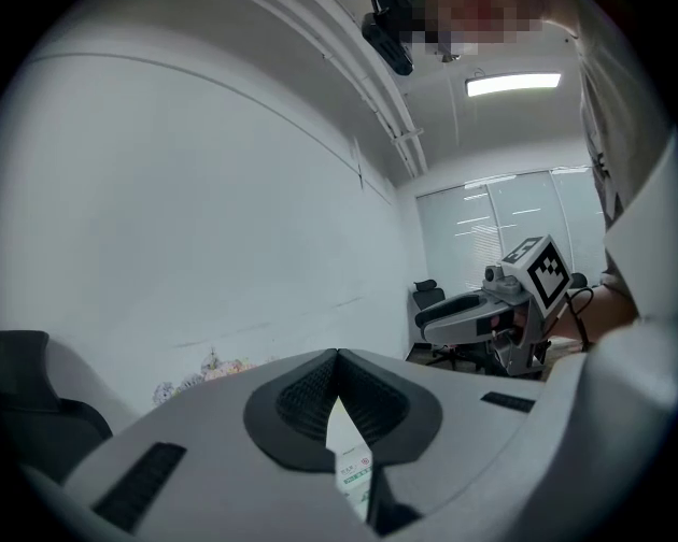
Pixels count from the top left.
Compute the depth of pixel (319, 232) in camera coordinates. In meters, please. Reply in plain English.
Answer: In camera coordinates, pixel (319, 232) has a depth of 0.794 meters.
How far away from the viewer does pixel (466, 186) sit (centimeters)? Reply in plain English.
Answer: In this image, the depth of pixel (466, 186) is roughly 159.7 centimeters.
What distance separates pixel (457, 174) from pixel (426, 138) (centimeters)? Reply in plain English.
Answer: The distance separating pixel (457, 174) and pixel (426, 138) is roughly 68.6 centimeters.
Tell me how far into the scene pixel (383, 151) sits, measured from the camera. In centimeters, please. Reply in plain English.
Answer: The depth of pixel (383, 151) is 187.4 centimeters.
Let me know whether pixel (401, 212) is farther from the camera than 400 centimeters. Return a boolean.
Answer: False
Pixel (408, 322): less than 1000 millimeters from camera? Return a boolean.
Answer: False
